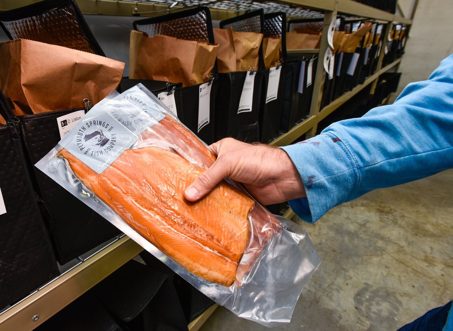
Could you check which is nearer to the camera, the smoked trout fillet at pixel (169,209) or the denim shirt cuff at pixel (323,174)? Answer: the smoked trout fillet
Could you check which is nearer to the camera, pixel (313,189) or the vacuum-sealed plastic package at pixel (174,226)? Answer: the vacuum-sealed plastic package at pixel (174,226)
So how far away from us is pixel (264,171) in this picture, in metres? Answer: 0.454 metres
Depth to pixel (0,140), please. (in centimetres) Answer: 32.2 centimetres
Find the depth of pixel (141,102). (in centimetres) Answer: 40.7 centimetres
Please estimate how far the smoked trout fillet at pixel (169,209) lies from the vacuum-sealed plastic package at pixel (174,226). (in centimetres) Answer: 2.3 centimetres
